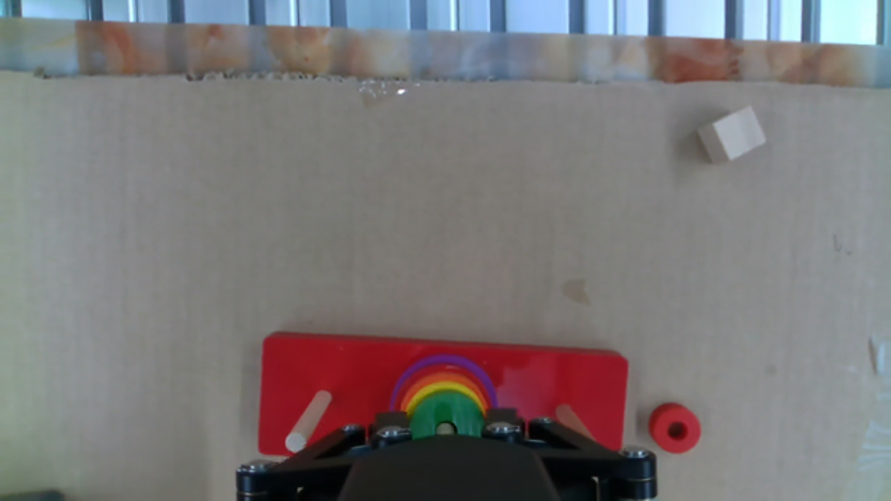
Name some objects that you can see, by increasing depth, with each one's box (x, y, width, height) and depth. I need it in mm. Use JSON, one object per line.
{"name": "red ring", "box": [398, 372, 91, 41], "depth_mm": 258}
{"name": "purple ring", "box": [390, 355, 107, 56], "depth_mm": 277}
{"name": "red wooden peg board", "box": [259, 333, 369, 122], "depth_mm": 294}
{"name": "wooden cube", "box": [699, 107, 67, 56], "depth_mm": 298}
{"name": "red ring", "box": [649, 404, 53, 50], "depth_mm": 326}

